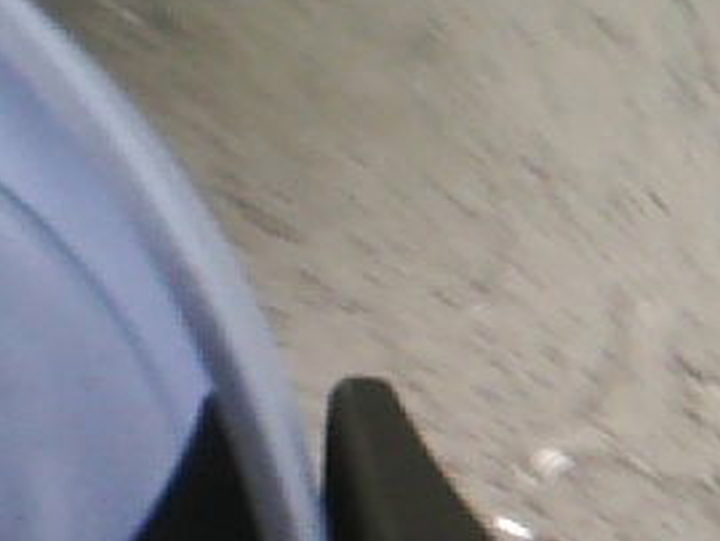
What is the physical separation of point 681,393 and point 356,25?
0.272 feet

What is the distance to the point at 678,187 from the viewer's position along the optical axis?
22.4 centimetres

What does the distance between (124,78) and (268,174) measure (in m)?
0.030

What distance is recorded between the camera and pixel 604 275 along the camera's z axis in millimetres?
225

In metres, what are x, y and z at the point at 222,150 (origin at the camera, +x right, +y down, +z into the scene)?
(-0.024, -0.021, 0.223)

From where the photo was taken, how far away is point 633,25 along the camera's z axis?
224mm

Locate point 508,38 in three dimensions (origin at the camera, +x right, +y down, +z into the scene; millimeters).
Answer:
(26, -40, 224)

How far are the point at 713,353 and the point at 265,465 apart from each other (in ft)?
0.465

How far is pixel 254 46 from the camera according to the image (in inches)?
8.82

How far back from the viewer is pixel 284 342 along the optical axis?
224 mm

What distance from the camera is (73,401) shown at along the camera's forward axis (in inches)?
6.01

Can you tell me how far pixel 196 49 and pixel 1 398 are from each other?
0.295 ft

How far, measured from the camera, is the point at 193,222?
19.3 cm

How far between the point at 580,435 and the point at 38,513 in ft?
0.338

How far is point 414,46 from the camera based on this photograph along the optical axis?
0.224m

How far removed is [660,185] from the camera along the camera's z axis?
22.4 cm

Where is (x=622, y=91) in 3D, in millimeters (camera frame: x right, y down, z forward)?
(45, -31, 224)

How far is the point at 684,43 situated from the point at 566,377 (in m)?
0.060
